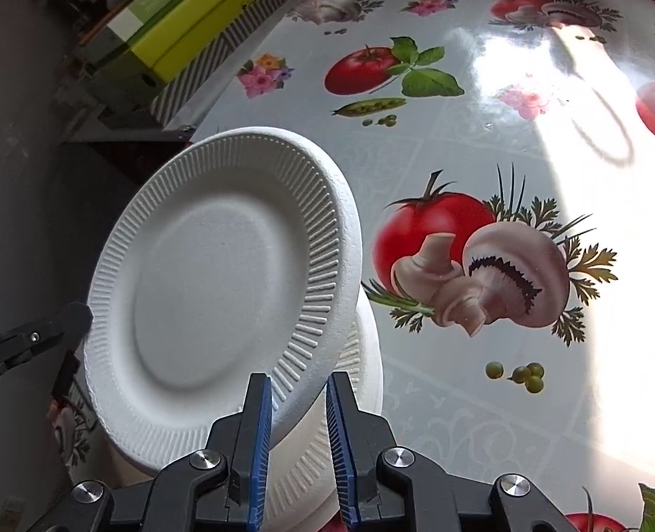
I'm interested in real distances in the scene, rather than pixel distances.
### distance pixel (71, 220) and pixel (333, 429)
Approximately 1.076 m.

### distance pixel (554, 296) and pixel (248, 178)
Approximately 0.149 m.

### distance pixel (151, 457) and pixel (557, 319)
Approximately 0.181 m.

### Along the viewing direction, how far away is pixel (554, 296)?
Approximately 0.145 m.

